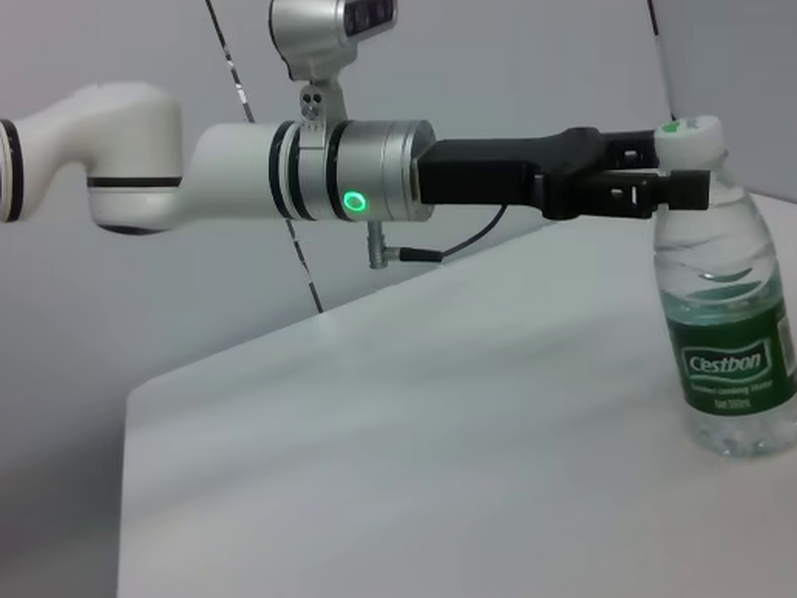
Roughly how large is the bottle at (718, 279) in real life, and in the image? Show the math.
Actual size ≈ 18.4 cm
Endpoints: (687, 119), (754, 455)
Size in pixels = √((754 − 687)² + (455 − 119)²) = 343 px
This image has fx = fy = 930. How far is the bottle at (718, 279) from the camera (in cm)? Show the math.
Distance = focal length × actual size / size in pixels = 930 × 18.4 / 343 = 49.9 cm
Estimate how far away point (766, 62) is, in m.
0.778
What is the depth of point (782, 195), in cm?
82.8
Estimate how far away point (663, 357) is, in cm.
62.9
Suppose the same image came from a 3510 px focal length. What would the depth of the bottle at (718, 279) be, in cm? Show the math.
Distance = focal length × actual size / size in pixels = 3510 × 18.4 / 343 = 188.3 cm
